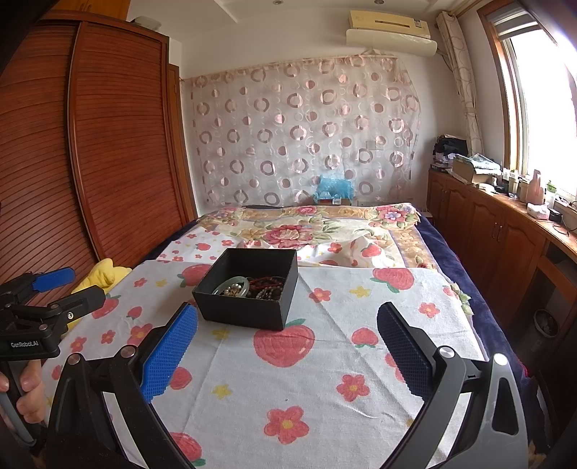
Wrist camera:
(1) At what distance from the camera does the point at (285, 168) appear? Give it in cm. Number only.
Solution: 206.4
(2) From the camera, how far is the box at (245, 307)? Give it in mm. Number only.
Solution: 274
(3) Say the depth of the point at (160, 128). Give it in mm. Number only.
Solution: 1058
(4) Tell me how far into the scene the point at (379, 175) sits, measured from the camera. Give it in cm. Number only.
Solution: 191.3
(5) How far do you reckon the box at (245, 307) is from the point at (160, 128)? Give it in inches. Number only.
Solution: 51.9
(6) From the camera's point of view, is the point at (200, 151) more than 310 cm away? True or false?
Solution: False.
